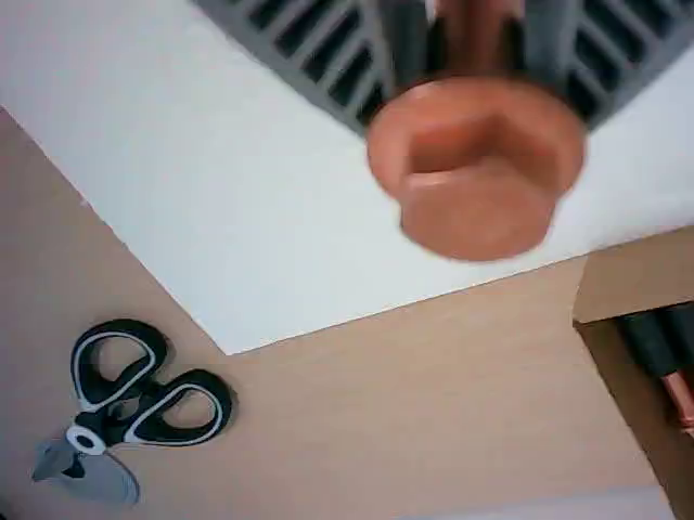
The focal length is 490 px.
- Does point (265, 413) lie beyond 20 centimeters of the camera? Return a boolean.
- true
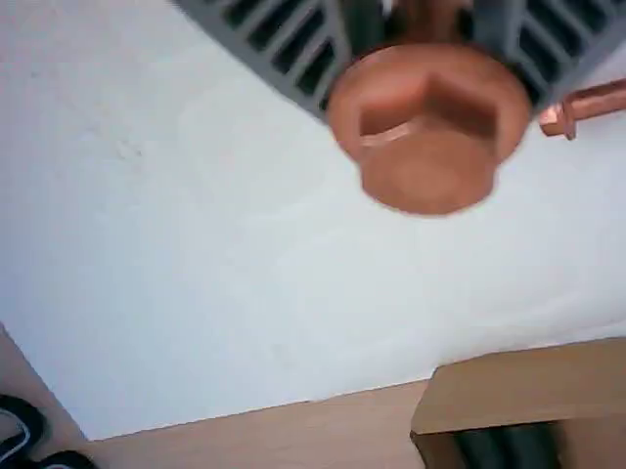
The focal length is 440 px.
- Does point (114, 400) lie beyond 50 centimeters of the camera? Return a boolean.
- false
